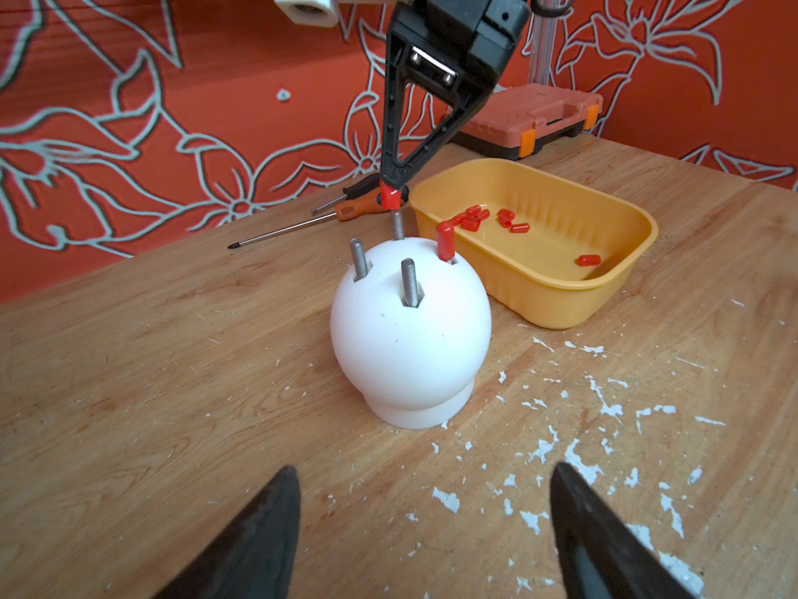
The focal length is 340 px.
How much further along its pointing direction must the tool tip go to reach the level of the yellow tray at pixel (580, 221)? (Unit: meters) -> Roughly 0.333 m ahead of the tips.
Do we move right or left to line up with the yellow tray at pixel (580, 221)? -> Right, no doubt.
